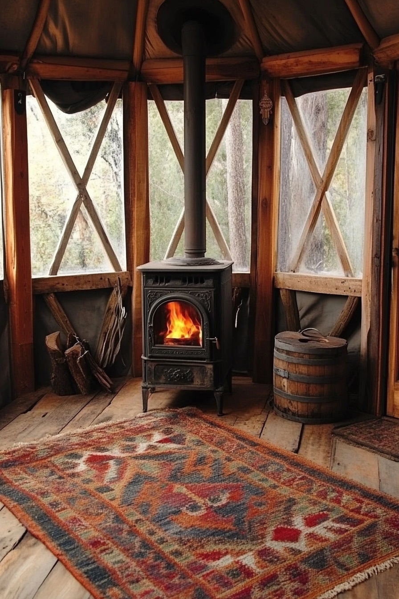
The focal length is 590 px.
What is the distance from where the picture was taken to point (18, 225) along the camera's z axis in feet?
14.4

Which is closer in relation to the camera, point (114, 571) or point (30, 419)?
point (114, 571)

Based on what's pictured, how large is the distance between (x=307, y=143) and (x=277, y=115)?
336 mm

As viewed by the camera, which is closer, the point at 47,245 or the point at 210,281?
the point at 210,281

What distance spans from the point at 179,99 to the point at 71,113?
0.89 m

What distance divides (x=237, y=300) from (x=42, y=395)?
1.74 metres

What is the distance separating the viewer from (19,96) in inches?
170

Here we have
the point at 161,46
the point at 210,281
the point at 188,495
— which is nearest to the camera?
the point at 188,495

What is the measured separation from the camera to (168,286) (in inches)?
157

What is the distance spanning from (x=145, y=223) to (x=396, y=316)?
213 centimetres

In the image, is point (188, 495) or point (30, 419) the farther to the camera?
point (30, 419)

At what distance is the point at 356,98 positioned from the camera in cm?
428

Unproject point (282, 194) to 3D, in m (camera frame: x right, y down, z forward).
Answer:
(0.67, -0.85, 4.75)

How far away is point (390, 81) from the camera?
392cm

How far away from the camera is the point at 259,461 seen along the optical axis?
10.7 ft

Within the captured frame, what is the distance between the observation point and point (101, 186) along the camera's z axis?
16.0 ft

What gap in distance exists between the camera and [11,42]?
168 inches

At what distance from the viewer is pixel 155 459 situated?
10.8ft

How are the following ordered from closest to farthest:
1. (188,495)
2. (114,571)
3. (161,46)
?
(114,571)
(188,495)
(161,46)

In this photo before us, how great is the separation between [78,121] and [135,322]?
169 centimetres

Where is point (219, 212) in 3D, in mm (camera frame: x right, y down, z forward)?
(170, -730, 4934)

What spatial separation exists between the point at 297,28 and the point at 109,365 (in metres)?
3.03

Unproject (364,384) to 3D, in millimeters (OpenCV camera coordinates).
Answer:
(1183, 610, 4227)
